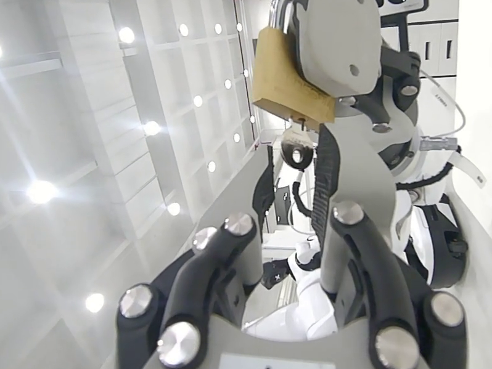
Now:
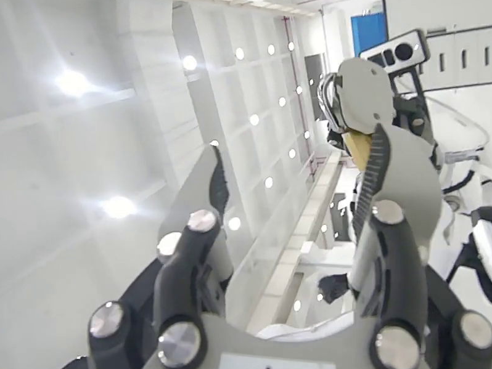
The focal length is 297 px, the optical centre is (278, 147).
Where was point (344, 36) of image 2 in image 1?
hidden
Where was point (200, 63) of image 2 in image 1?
[138, 36]
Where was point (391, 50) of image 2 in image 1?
moved
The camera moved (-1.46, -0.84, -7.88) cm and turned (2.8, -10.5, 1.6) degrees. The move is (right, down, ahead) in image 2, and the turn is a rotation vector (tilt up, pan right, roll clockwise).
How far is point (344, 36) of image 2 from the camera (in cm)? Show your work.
Same point in image 1: hidden, so can't triangulate
Estimated depth ~ 671.1 cm
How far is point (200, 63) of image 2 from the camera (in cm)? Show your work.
Same point in image 1: (138, 36)
Lens distortion: small
Without the rotation = (138, 36) rotated by (-2.8, 10.5, -1.6) degrees = (199, 62)
Shift in x = 199 - 200 = -1 px, too small to triangulate
Estimated depth ~ 515.2 cm
